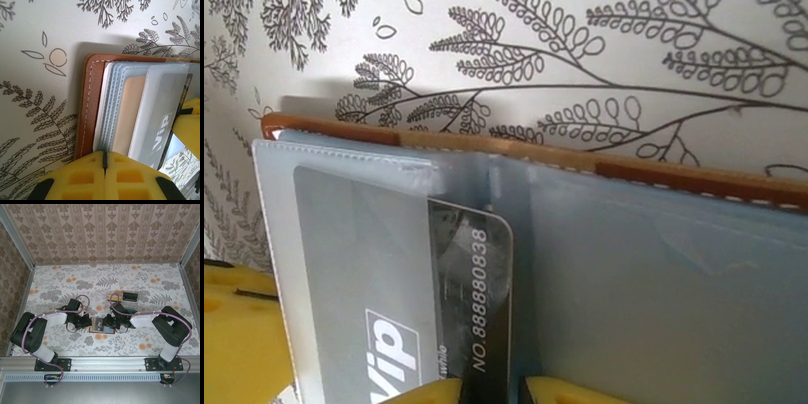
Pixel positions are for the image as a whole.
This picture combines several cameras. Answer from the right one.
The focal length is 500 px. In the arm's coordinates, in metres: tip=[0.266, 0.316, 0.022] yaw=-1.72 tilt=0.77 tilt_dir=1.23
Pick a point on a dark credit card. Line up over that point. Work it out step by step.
Dark credit card: at (473, 286)
Spot straight below the gripper: (495, 399)
Offset right in the picture ≈ -0.001 m
Offset up in the picture ≈ 0.025 m
Picture right, in the arm's axes = (cos(yaw), sin(yaw)) = (cos(-1.72), sin(-1.72)) = (-0.149, -0.989)
Picture up, in the arm's axes = (-sin(yaw), cos(yaw)) = (0.989, -0.149)
Move = offset right × picture right + offset up × picture up = -0.001 × (-0.149, -0.989) + 0.025 × (0.989, -0.149) = (0.025, -0.003) m
Target = tip + move = (0.266, 0.316) + (0.025, -0.003) = (0.291, 0.313) m
Length of the move = √(0.025² + (-0.003)²) = 0.025 m
Lined up to begin with (within 0.02 m)? 0.025 ≥ 0.02, so no
